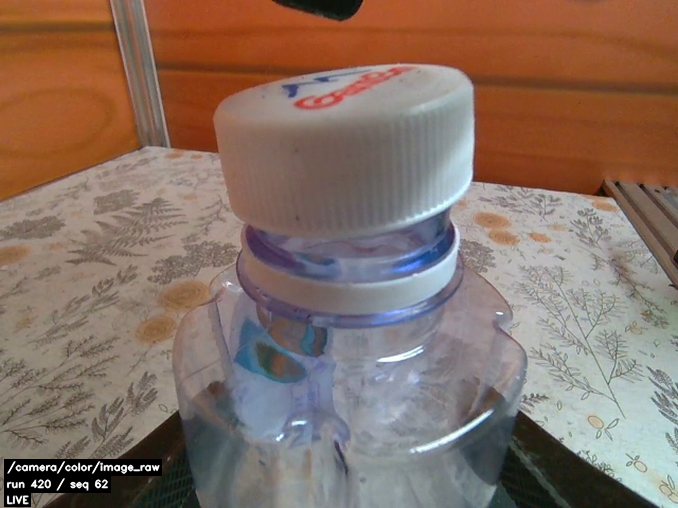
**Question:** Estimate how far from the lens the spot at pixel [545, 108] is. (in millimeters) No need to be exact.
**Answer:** Looks like 544 millimetres.

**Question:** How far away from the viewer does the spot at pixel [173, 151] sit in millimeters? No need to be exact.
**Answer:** The camera is 670 millimetres from the spot at pixel [173, 151].

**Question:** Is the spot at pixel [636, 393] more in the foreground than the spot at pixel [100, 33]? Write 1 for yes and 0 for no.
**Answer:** 1

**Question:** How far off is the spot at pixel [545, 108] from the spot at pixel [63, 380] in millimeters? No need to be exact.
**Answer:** About 595 millimetres, straight-line.

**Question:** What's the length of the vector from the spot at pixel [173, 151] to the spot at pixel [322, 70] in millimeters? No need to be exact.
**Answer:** roughly 275 millimetres

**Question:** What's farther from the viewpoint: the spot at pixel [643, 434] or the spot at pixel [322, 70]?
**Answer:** the spot at pixel [322, 70]

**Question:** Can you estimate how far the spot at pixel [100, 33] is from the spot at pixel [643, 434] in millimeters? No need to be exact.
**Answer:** Looks like 794 millimetres.

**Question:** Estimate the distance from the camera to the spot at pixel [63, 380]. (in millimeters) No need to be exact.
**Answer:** Somewhere near 250 millimetres.

